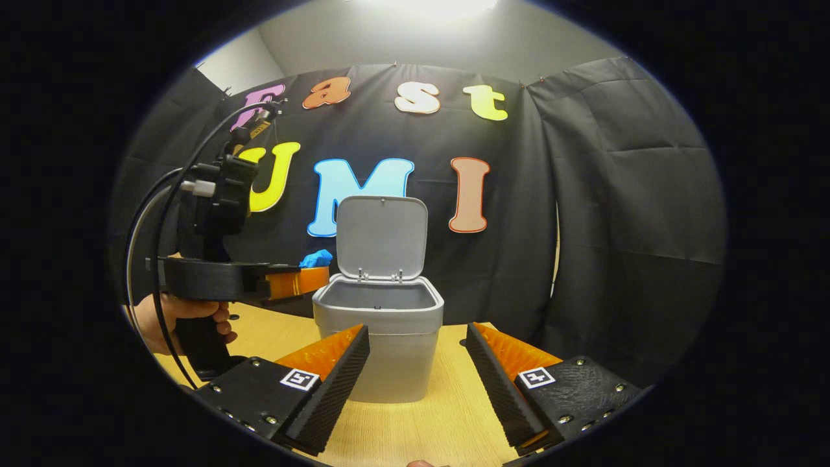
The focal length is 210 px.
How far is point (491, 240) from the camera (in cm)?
75.2
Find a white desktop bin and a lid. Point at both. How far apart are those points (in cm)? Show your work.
White desktop bin: at (379, 294), depth ≈ 44.7 cm
Lid: at (381, 221), depth ≈ 42.4 cm
Offset across the image ≈ 18.3 cm
Depth offset = 44.7 − 42.4 = 2.3 cm
Straight-line distance = √(offset across the image² + depth offset²) = √(18.3² + 2.3²) = 18.4 cm
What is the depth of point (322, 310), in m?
0.24
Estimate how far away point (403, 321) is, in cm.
25.8
